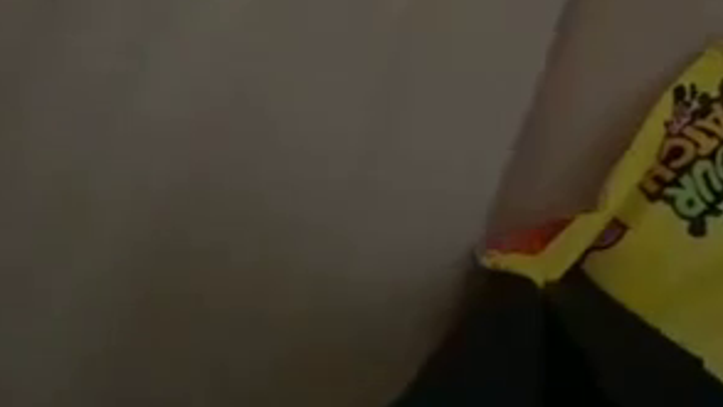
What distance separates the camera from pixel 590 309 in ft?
0.285

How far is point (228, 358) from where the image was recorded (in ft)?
0.312

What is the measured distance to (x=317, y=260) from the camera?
98 mm

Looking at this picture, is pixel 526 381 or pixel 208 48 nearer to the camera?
pixel 526 381

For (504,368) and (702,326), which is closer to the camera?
(504,368)

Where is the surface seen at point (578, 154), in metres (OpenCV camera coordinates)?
(0.029, -0.007, 0.105)

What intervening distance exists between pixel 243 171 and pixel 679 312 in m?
0.060

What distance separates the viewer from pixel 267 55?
0.097 metres

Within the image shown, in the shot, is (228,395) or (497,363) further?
(228,395)

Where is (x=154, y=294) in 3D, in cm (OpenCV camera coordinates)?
(-2.3, 1.0, 9.4)

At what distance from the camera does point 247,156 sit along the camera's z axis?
0.317ft

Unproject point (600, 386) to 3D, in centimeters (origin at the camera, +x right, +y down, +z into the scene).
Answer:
(2.2, 1.6, 7.0)

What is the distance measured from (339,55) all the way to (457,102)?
0.016 m

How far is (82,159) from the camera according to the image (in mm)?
93

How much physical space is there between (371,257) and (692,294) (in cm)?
4.4

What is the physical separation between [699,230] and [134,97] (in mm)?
74

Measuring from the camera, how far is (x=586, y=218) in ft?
0.334

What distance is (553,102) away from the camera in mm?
105

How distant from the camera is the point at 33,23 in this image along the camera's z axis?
0.093 metres

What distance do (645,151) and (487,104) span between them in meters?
0.023

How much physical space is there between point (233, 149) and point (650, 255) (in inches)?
2.19
